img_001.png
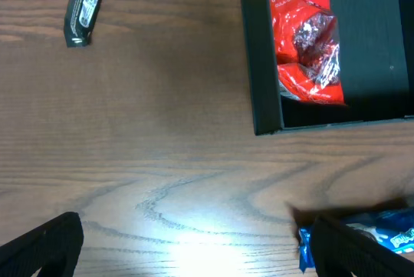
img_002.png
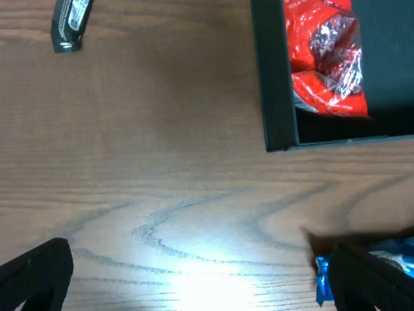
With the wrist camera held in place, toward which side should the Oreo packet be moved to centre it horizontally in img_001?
Right.
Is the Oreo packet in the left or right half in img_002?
Left.
